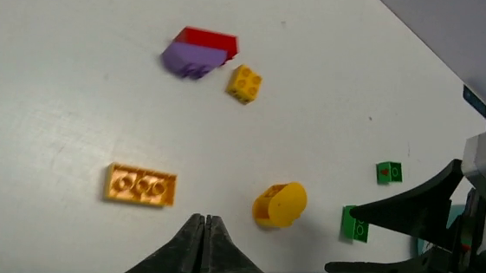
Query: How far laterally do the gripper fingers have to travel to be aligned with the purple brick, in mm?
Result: left: 28
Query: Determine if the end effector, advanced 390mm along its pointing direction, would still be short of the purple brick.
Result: no
